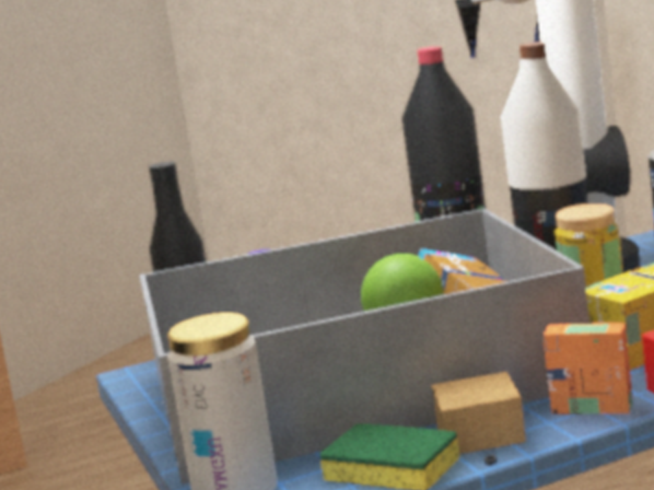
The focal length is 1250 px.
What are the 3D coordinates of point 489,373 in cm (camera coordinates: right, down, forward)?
(15.3, 12.1, 118.0)

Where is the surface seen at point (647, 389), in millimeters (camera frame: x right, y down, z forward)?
(303, 138, 1170)

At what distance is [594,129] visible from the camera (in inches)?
58.13

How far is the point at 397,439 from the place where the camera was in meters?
1.095

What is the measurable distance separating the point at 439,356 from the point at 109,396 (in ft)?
1.367

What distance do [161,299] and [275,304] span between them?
126 millimetres

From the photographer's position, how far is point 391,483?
106.0 centimetres

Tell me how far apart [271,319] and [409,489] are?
42.3 centimetres

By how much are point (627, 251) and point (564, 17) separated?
29.7 centimetres

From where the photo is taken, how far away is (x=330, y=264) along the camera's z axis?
1436mm

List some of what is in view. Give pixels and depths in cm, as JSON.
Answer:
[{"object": "box", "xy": [588, 369], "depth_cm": 113.0}, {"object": "sponge", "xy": [391, 457], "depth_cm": 106.0}]

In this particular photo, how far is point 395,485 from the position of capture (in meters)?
1.058

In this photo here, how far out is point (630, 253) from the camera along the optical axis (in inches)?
59.21

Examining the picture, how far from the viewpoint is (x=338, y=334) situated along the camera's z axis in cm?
114.2

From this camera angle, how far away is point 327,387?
1.150 metres
